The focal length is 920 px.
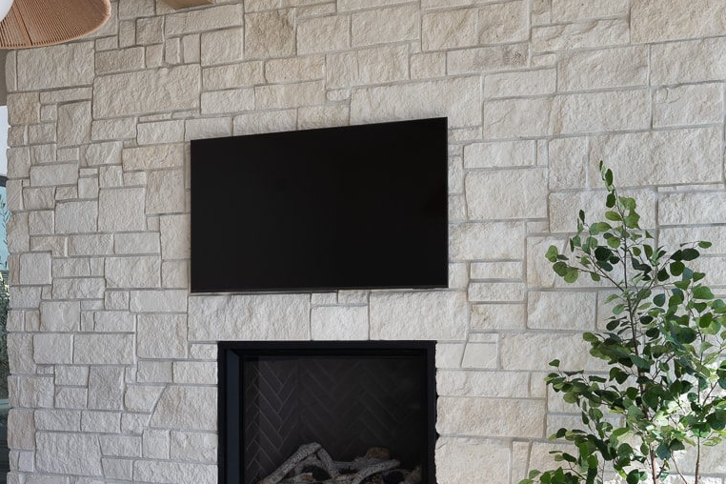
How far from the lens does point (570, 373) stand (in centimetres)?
277

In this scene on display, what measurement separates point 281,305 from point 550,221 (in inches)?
40.7

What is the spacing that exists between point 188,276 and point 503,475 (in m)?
1.42

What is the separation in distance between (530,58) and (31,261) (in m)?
2.19

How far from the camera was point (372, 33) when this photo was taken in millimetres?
3376

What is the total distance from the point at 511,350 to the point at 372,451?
77 centimetres

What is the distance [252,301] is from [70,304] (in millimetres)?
847

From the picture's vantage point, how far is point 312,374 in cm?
359

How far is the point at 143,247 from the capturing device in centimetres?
365

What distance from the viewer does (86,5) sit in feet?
5.36

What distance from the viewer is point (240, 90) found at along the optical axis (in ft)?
11.7

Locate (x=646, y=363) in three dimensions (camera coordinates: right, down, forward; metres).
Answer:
(0.77, 0.33, 2.47)

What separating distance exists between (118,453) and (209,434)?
0.43 metres

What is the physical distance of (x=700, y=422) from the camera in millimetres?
2424

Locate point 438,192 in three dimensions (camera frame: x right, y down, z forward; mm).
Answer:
(261, -165, 3201)

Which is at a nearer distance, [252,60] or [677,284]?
[677,284]

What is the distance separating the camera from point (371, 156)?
3.31 metres

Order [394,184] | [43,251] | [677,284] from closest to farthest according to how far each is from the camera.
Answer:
[677,284], [394,184], [43,251]

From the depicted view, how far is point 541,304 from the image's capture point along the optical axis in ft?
9.93

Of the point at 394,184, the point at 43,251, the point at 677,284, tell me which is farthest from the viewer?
the point at 43,251

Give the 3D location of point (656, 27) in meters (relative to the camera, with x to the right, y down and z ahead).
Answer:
(0.93, -0.68, 3.01)

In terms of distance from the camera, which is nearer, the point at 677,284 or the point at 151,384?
the point at 677,284
